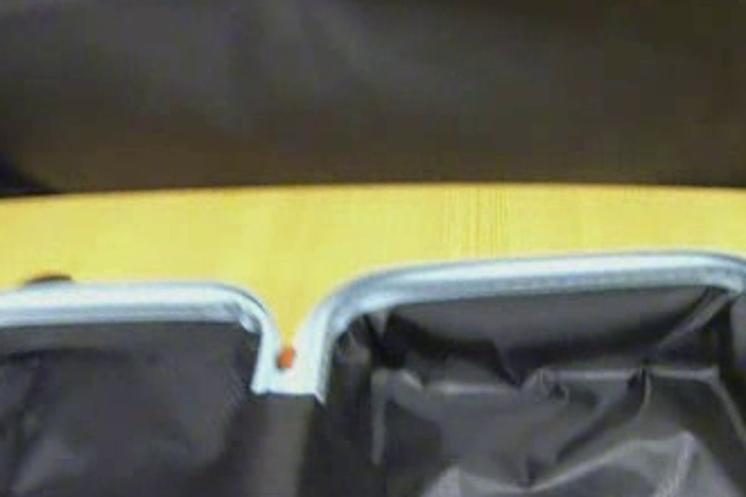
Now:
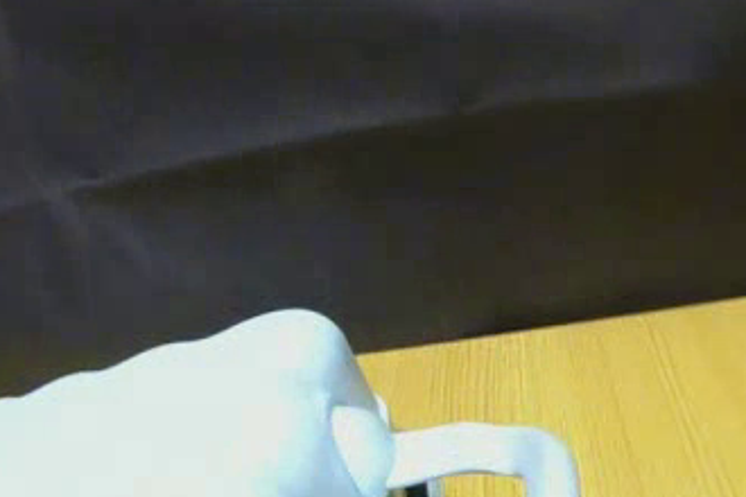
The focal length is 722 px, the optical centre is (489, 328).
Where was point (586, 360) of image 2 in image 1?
out of view
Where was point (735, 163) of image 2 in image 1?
out of view
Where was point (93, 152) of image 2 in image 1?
out of view
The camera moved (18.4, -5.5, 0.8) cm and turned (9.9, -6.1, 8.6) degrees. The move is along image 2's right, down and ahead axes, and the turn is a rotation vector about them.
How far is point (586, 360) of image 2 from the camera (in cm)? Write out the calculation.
Same point in image 1: out of view, so can't triangulate
Depth by eye ≈ 47.3 cm
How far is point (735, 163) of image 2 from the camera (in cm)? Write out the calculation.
Same point in image 1: out of view, so can't triangulate
Depth by eye ≈ 45.7 cm
